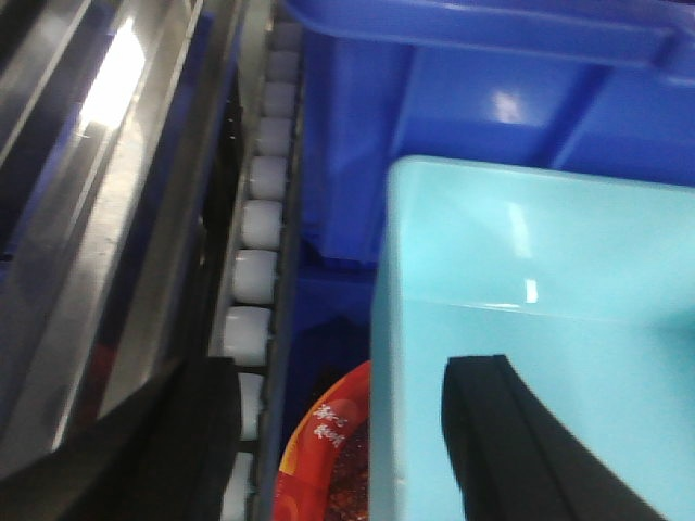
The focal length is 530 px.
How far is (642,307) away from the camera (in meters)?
0.312

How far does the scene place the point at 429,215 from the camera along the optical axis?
263mm

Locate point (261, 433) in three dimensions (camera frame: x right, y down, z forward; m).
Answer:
(-0.036, 0.097, 0.267)

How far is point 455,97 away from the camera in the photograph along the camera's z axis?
0.216m

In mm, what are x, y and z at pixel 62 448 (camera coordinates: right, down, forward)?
(-39, 30, 77)

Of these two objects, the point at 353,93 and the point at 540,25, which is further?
the point at 353,93

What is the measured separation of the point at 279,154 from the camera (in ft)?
1.174

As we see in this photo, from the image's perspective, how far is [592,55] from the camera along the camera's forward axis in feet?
0.598

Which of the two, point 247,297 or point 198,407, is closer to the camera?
point 198,407

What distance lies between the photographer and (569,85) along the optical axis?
20.8cm

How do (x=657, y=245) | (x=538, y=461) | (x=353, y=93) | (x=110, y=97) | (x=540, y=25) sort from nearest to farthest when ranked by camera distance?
(x=538, y=461)
(x=540, y=25)
(x=353, y=93)
(x=657, y=245)
(x=110, y=97)

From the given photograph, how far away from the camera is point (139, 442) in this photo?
8.2 cm

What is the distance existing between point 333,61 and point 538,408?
0.162 m

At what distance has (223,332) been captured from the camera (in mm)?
290

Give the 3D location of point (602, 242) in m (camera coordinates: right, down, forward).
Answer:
(0.133, 0.003, 0.269)

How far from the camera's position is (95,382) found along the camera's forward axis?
0.865 feet

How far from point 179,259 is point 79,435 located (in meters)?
0.233

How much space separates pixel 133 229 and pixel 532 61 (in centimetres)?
21.7

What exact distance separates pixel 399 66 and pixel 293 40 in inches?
11.23

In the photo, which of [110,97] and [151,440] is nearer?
[151,440]

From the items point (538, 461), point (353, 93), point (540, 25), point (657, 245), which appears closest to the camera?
point (538, 461)

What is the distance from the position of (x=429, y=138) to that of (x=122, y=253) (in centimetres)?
17.1
